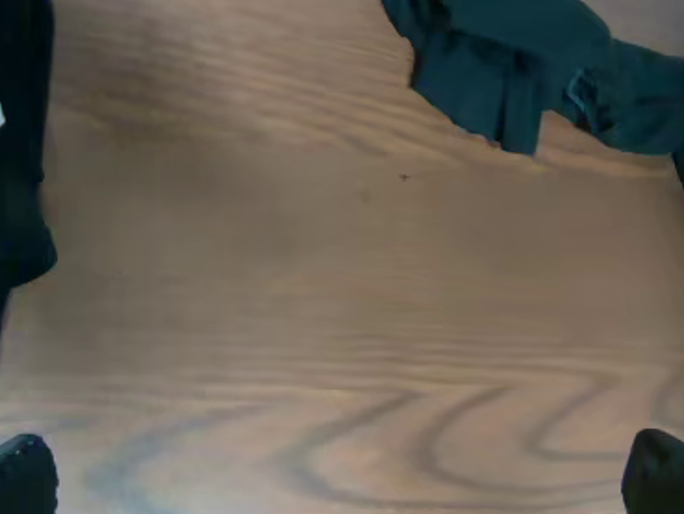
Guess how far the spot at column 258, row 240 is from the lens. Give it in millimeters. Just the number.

409

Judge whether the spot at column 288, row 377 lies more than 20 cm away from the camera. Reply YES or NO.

YES

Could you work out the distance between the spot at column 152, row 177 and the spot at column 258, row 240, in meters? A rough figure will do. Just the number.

0.08

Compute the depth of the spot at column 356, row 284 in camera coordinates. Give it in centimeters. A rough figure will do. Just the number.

43

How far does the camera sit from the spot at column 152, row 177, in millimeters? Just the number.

389

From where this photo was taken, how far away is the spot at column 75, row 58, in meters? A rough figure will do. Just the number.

0.38

